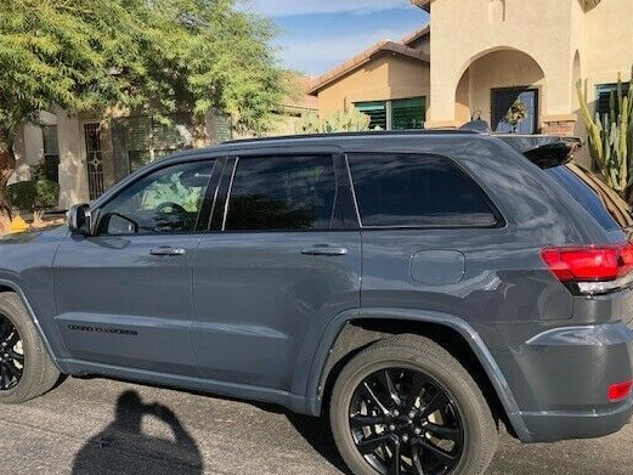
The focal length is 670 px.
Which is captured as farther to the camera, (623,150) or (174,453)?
(623,150)

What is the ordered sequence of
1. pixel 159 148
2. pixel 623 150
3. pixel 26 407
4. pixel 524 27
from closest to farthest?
pixel 26 407 → pixel 623 150 → pixel 524 27 → pixel 159 148

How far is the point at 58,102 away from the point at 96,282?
8201 mm

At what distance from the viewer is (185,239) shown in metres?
3.93

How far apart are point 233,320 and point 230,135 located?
12.2m

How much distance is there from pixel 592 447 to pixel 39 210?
50.8 ft

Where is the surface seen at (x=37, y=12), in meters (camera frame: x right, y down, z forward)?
(-4.02, -3.23, 9.49)

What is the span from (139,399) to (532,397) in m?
2.92

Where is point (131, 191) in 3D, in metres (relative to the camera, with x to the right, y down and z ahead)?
(-1.21, -0.30, 4.32)

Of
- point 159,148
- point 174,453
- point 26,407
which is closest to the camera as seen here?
point 174,453

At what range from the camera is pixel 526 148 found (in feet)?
11.1

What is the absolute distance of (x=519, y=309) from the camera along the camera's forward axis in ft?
10.0

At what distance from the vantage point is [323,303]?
11.3ft

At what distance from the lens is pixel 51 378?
4742 mm

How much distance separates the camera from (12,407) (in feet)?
15.4

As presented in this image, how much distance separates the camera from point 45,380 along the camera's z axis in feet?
15.5

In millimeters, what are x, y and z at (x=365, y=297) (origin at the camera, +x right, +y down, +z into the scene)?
(241, 297, 3321)

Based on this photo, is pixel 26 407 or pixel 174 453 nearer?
pixel 174 453

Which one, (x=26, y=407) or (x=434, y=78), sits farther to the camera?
(x=434, y=78)

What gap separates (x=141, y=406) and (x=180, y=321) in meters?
1.14

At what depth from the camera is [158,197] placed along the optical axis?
432 centimetres

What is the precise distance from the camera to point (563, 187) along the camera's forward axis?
10.6 ft

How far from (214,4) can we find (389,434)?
1091cm
